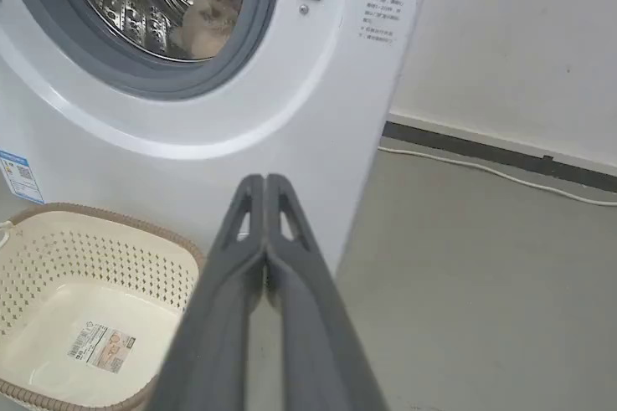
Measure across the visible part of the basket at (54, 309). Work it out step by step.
Real span ≈ 25.5 cm
Opposite edges: (17, 402), (96, 209)
Span in pixels = √((96 - 17)² + (402 - 209)²) = 209 px
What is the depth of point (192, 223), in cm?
61.4
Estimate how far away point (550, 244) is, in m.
0.780
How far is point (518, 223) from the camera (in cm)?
81.8
